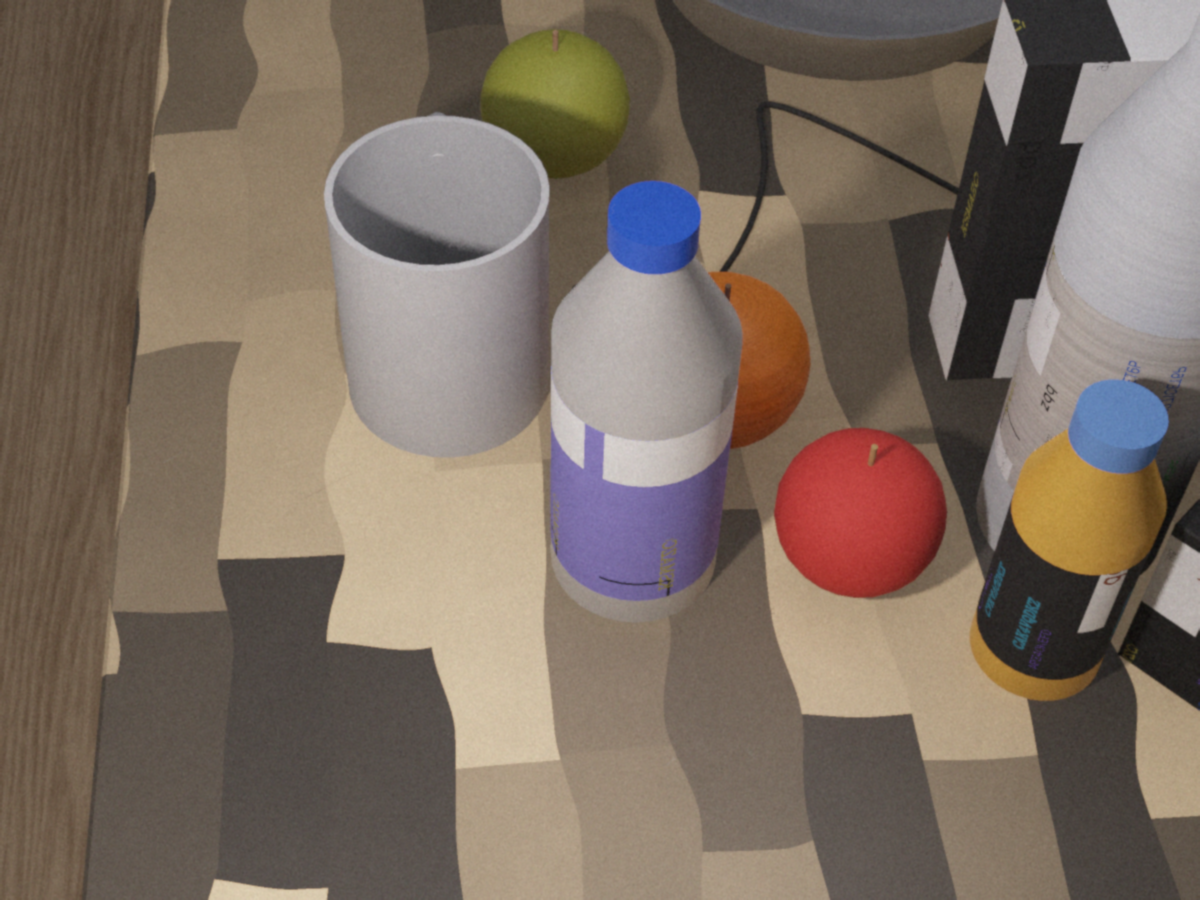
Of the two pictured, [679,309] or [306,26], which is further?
[306,26]

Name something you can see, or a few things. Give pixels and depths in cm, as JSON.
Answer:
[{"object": "bottle", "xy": [1073, 545], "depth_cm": 62.8}]

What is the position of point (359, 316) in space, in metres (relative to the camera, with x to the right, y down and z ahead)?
(-0.094, -0.052, 0.721)

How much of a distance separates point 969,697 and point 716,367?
0.582 ft

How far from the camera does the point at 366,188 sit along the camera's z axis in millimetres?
744

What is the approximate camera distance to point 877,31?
0.95m

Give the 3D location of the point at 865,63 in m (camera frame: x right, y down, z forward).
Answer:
(0.130, -0.190, 0.906)

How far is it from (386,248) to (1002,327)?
0.26 m

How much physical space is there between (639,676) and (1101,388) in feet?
0.68

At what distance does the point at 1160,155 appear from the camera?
1.909 ft

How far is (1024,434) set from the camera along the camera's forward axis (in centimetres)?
69.3

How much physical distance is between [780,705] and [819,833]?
2.14 inches

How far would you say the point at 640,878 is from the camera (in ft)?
2.14

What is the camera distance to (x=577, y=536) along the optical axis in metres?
0.69

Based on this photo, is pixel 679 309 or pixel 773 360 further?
pixel 773 360

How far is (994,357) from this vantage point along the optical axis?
2.600 feet

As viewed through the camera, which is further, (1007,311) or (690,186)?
(690,186)

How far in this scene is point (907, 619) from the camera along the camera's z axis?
724 millimetres
